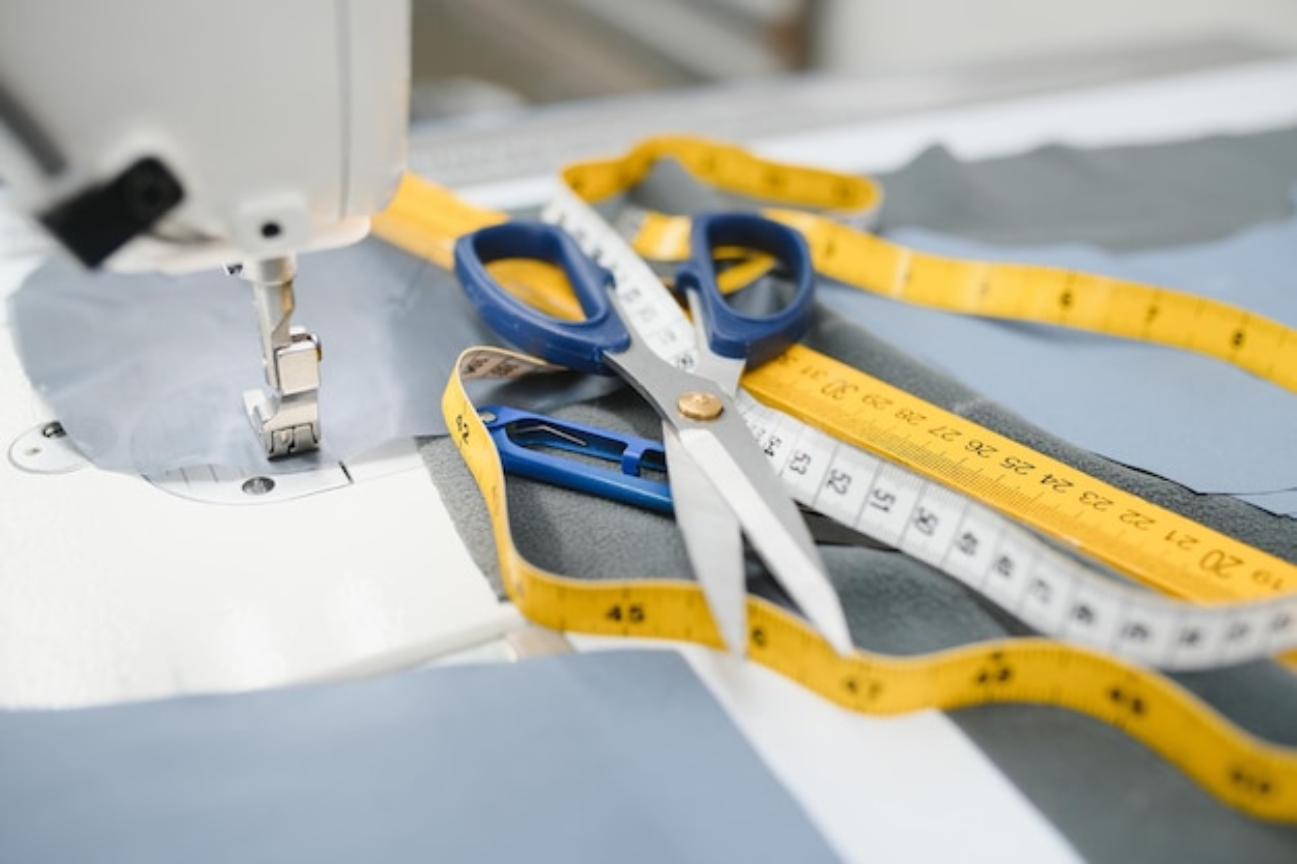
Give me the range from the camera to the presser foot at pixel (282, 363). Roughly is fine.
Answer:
About 0.51 m
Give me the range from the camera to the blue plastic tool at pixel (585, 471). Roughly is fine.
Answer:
About 0.51 m
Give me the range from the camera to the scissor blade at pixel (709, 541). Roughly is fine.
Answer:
About 0.48 m
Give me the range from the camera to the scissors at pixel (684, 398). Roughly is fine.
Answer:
About 0.53 m
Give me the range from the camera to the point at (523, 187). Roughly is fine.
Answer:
About 0.72 m
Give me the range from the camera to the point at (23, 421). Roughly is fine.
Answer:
About 0.54 m
